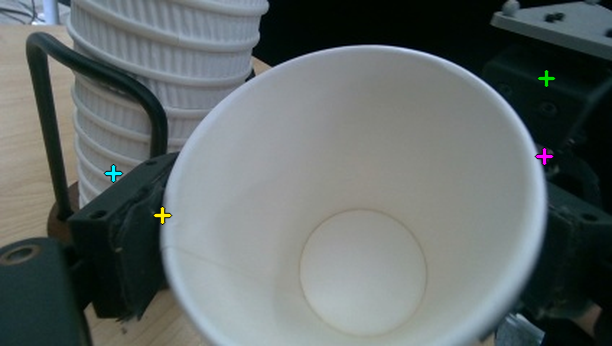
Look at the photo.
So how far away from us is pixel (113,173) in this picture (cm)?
14.8cm
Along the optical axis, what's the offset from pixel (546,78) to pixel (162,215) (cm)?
-5.8cm
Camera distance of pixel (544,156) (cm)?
14.4cm
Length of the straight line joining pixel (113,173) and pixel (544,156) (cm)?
20.3cm
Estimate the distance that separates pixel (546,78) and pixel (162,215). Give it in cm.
16.2cm
